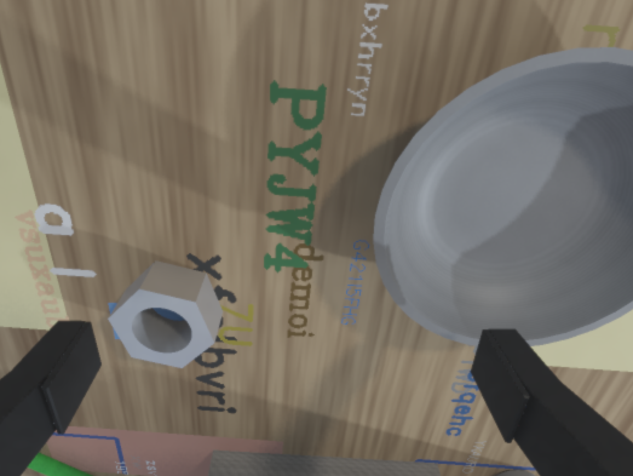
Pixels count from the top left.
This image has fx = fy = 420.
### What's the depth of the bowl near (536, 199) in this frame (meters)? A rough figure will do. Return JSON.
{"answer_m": 0.13}

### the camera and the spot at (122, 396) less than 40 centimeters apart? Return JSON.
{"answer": true}

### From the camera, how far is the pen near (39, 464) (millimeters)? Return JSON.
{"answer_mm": 199}

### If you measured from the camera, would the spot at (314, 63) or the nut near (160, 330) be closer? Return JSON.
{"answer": "spot at (314, 63)"}

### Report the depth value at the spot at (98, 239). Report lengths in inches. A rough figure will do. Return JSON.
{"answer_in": 6}

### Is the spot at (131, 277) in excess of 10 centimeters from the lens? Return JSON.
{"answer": true}

